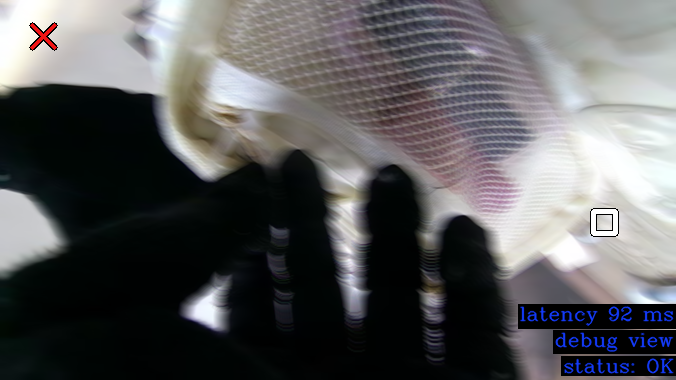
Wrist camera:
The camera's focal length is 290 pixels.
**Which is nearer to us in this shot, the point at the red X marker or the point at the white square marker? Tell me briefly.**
The point at the white square marker is closer.

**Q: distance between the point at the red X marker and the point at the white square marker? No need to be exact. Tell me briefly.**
Somewhere around 1083mm.

